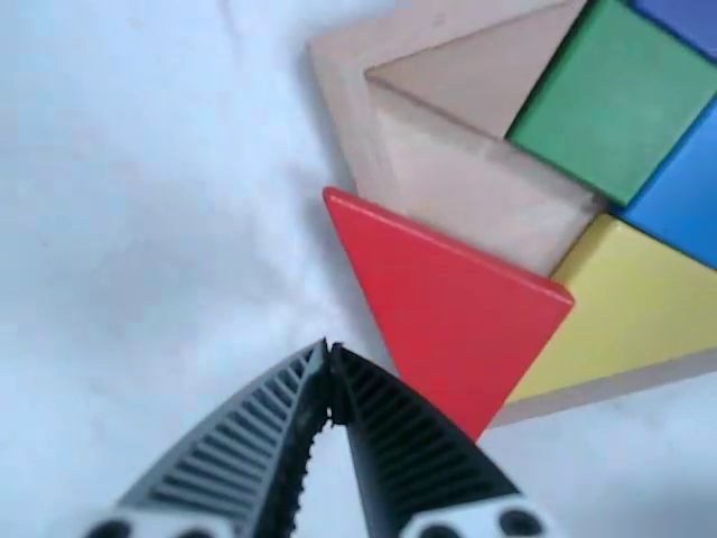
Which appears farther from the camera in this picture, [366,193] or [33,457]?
[33,457]

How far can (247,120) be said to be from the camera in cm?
12.5

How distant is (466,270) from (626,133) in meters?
0.050

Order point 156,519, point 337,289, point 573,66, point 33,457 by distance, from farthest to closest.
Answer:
point 33,457, point 337,289, point 573,66, point 156,519

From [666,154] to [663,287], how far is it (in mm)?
37

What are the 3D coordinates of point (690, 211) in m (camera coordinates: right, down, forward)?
(0.083, -0.014, 0.126)

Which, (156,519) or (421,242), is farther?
(421,242)

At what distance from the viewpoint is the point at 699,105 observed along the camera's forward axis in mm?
118

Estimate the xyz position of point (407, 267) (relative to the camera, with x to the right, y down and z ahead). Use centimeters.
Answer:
(1.3, 0.0, 13.0)

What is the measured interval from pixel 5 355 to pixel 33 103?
0.079 meters

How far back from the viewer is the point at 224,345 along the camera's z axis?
0.500 ft

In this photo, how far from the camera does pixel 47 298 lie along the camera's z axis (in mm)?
146

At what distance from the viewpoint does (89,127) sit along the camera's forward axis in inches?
4.97

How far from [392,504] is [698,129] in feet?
0.359

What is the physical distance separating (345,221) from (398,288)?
0.077 feet

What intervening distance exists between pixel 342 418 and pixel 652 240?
0.305 feet

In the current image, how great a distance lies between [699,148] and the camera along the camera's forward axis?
12.1 centimetres

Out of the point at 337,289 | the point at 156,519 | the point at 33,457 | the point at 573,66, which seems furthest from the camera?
the point at 33,457

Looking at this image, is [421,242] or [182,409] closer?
[421,242]

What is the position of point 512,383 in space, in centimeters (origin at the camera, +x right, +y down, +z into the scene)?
(4.4, 3.3, 14.6)

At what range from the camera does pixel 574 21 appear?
0.373 feet

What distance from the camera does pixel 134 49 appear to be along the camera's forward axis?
0.390 ft

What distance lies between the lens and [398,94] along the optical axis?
119mm
